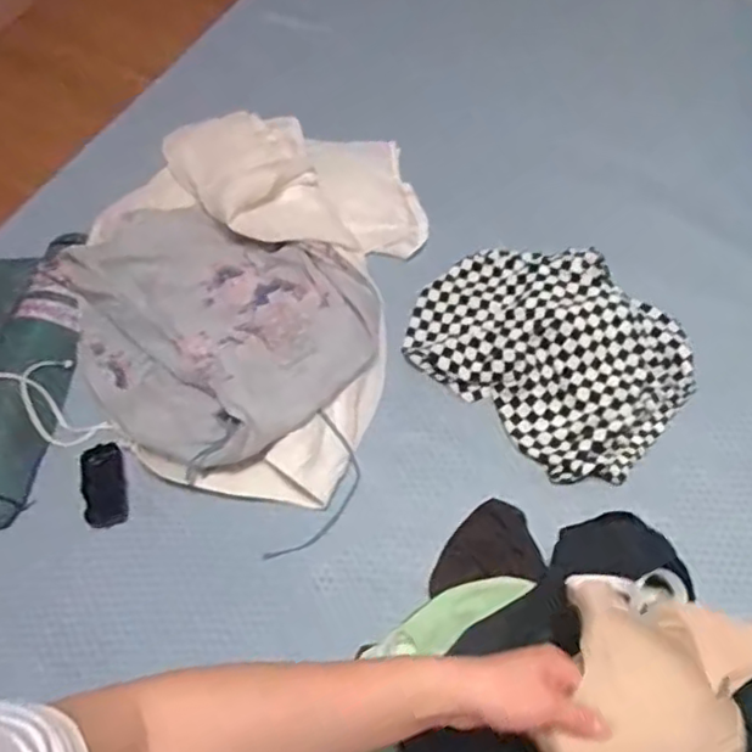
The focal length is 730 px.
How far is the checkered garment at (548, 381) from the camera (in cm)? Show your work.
Edges: (452, 264), (659, 437)
Actual size ~ 38.0 cm
Apparent size = sqrt((659 - 452)**2 + (437 - 264)**2) = 270 px
Depth = focal length * actual size / apparent size = 730 * 38.0 / 270 = 102.7 cm
